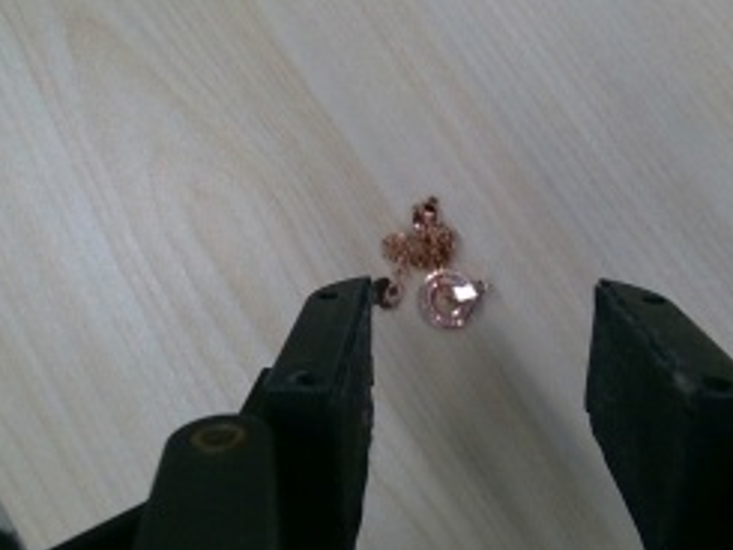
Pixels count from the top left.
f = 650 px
(1) i need the depth for the round pendant
Solution: 14.2 cm
(2) Does a 3 cm opening suffice to grasp the round pendant across its width? Yes or no?
Solution: yes
